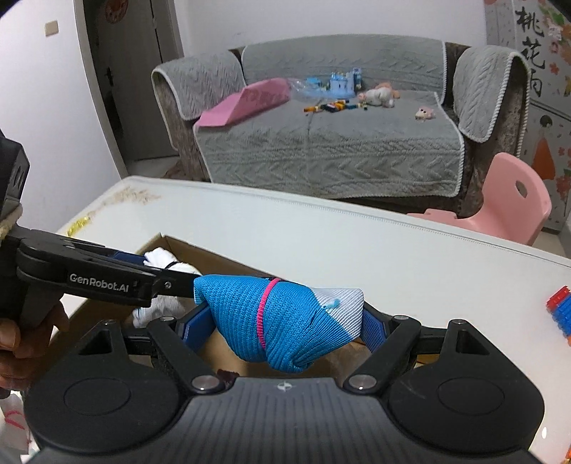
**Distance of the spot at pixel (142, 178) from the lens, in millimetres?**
It's about 514mm away.

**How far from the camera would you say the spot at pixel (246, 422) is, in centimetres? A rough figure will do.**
Approximately 4cm.

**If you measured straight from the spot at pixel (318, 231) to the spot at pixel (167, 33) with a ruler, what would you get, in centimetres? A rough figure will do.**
196cm

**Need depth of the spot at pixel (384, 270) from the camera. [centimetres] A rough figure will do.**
Maybe 25cm.

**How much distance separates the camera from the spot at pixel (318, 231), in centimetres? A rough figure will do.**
Roughly 30cm.

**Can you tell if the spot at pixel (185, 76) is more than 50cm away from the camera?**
Yep

